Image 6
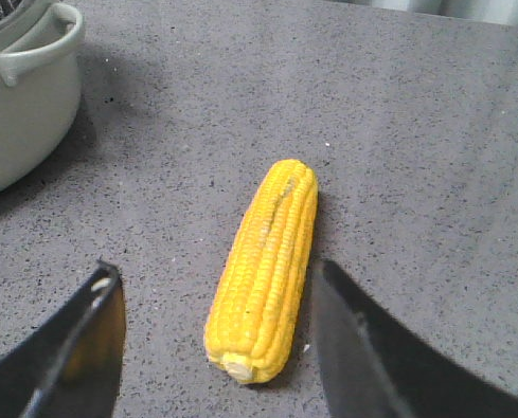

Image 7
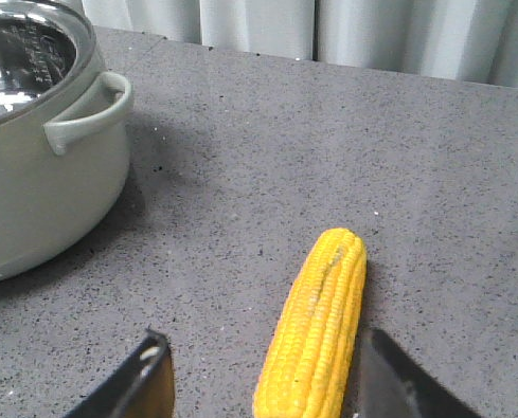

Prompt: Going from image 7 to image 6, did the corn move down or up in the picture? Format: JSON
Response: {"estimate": "up"}

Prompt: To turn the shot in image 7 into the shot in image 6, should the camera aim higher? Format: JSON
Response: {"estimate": "no"}

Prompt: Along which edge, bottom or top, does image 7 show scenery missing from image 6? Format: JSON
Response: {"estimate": "top"}

